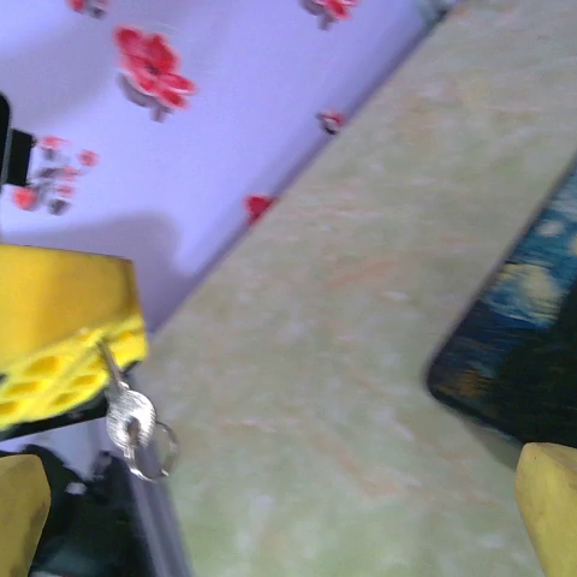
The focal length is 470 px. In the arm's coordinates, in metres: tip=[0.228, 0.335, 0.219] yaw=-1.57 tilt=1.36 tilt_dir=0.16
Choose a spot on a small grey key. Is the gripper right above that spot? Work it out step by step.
Small grey key: pixel (130, 421)
Spot straight below the gripper: below the picture
Error right in the picture ≈ -0.038 m
Error up in the picture ≈ 0.021 m
Picture right, in the arm's axes = (cos(yaw), sin(yaw)) = (cos(-1.57), sin(-1.57)) = (0.001, -1.000)
Picture up, in the arm's axes = (-sin(yaw), cos(yaw)) = (1.000, 0.001)
Move = error right · picture right + error up · picture up = -0.038 · (0.001, -1.000) + 0.021 · (1.000, 0.001) = (0.021, 0.038) m
Goal = tip + move = (0.228, 0.335) + (0.021, 0.038) = (0.249, 0.373) m
Length of the move = √(0.021² + 0.038²) = 0.043 m
Lined up (within 0.02 m)? 0.043 ≥ 0.02, so no
